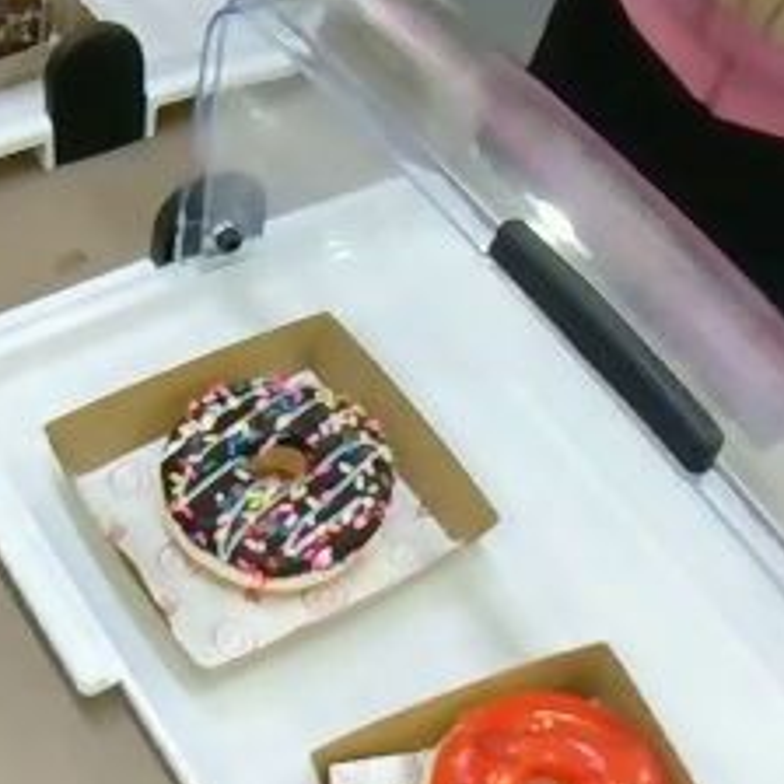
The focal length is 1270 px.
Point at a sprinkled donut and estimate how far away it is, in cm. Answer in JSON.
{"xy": [274, 460], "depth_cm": 50.1}
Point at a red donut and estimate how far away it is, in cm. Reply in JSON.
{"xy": [537, 757], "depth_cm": 44.8}
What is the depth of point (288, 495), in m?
0.49
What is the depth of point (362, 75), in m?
0.41
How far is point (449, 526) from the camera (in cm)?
51.3
